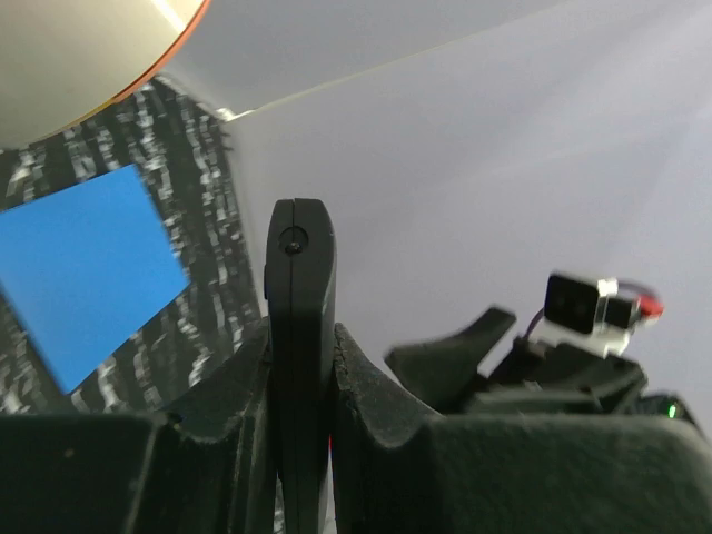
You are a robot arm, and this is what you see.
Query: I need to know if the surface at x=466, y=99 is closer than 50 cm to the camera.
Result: no
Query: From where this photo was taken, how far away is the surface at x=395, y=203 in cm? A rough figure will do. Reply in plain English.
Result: Maybe 86 cm.
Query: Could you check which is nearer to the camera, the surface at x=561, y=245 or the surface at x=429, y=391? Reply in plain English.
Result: The surface at x=429, y=391 is closest.
